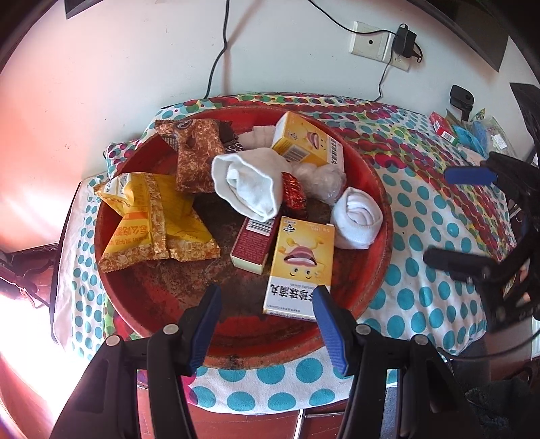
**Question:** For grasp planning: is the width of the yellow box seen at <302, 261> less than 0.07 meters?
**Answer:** yes

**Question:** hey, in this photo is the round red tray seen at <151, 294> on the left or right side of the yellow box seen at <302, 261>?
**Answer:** left

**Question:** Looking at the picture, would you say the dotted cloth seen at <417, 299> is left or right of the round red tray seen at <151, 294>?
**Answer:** right

